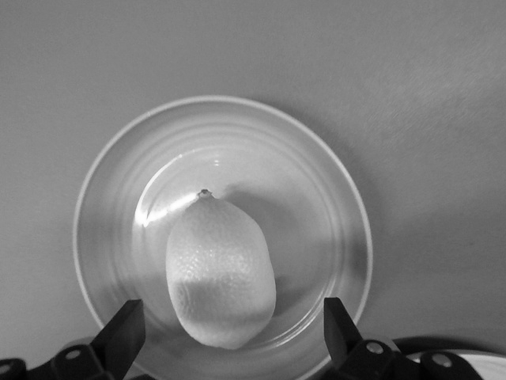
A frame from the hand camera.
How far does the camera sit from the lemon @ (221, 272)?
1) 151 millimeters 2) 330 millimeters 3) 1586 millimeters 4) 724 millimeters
1) 151 millimeters
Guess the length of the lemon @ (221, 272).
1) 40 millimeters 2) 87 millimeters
2) 87 millimeters
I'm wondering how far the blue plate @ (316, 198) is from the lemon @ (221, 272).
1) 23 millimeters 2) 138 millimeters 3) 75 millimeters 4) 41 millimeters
3) 75 millimeters
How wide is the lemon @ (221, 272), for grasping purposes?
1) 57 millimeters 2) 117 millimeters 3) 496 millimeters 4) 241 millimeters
1) 57 millimeters
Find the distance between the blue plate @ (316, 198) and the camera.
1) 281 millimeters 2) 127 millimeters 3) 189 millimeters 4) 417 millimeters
3) 189 millimeters
